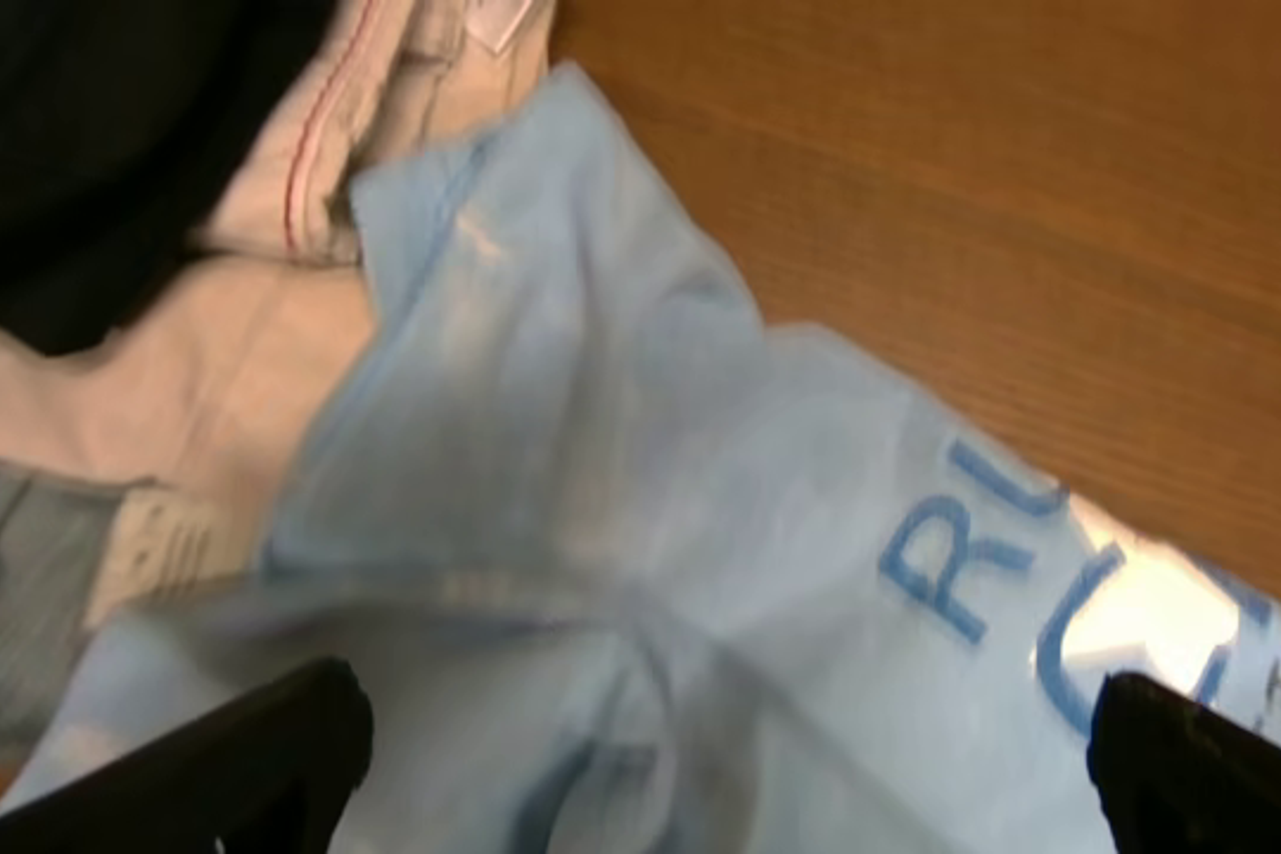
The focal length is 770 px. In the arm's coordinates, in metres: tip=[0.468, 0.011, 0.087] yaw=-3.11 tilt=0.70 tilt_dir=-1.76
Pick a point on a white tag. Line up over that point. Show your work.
White tag: pixel (176, 544)
Going straight down, the gripper lands at: (658, 656)
Error right in the image ≈ -0.093 m
Error up in the image ≈ 0.022 m
Image right, in the arm's axes = (cos(yaw), sin(yaw)) = (cos(-3.11), sin(-3.11)) = (-1.000, -0.032)
Image up, in the arm's axes = (-sin(yaw), cos(yaw)) = (0.032, -1.000)
Move = error right * image right + error up * image up = -0.093 * (-1.000, -0.032) + 0.022 * (0.032, -1.000) = (0.094, -0.019) m
New position = tip + move = (0.468, 0.011) + (0.094, -0.019) = (0.562, -0.008) m
Distance to move = sqrt(0.094^2 + (-0.019)^2) = 0.096 m
Lined up before the move (within 0.02 m)? 0.096 >= 0.02, so no
